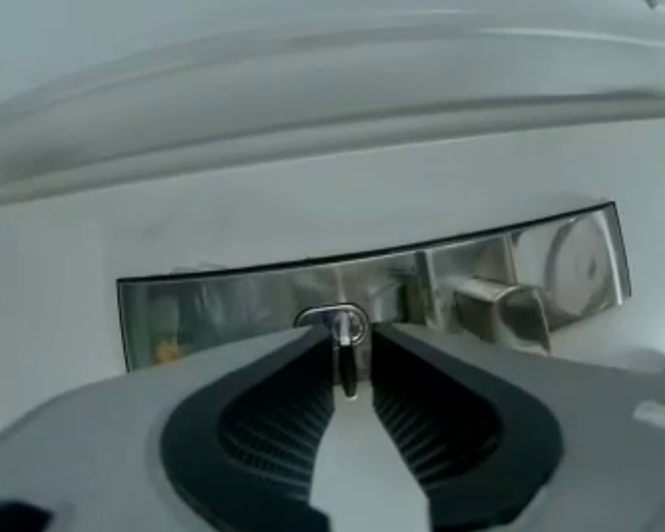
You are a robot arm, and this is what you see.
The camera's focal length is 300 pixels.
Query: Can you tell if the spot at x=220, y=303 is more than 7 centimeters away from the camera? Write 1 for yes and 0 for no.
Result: 1
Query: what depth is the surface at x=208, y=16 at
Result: 17.4 centimeters
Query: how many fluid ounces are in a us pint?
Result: 16 fluid ounces
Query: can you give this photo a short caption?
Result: gripper reaching toward a shiny panel
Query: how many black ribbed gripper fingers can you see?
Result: two of them
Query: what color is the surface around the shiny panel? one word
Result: white
